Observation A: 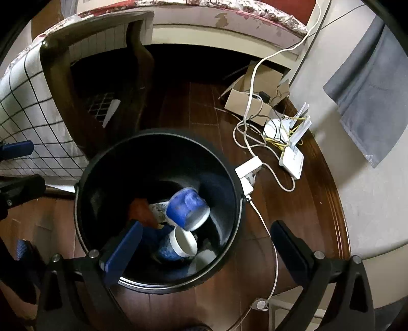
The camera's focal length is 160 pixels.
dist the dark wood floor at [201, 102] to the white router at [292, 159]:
482 millimetres.
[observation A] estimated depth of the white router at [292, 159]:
546 millimetres.
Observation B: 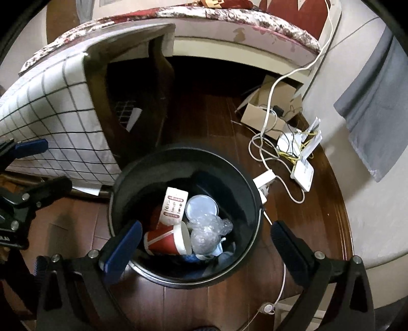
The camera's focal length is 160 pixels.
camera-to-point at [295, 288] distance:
355 millimetres.
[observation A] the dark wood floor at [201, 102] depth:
693 millimetres.
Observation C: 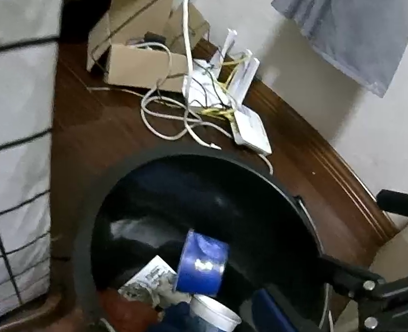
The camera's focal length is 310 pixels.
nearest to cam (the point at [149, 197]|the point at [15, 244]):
The point at [15, 244].
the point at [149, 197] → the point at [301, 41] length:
663 millimetres.
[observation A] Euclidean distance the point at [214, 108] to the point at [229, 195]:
567 millimetres.
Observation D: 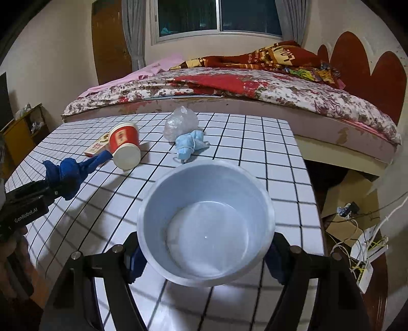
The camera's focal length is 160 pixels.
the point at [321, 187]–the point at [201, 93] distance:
826 millimetres.
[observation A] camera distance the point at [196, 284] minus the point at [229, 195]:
-85 millimetres.
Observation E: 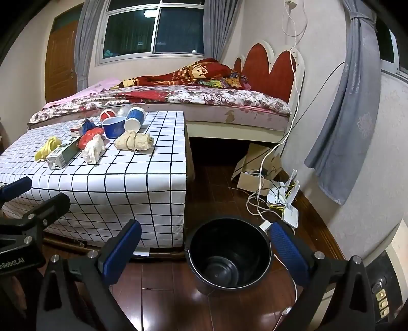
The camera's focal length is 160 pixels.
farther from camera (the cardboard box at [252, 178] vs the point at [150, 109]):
The cardboard box at [252, 178].
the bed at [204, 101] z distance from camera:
773 millimetres.
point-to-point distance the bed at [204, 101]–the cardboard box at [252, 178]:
516 millimetres.
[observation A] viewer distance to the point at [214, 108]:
684 millimetres.
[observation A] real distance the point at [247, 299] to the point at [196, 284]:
318 millimetres.
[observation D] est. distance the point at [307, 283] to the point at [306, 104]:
520 millimetres.
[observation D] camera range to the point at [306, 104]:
389 millimetres.
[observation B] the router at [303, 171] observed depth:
563 millimetres.
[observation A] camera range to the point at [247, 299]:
327 millimetres.
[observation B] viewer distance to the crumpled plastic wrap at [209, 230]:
279 millimetres.
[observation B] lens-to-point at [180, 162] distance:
312 millimetres.
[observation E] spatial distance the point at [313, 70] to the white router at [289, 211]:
900 millimetres.
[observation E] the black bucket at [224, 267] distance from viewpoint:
542 millimetres.
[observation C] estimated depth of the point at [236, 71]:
828 millimetres.
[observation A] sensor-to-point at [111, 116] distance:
456 millimetres.
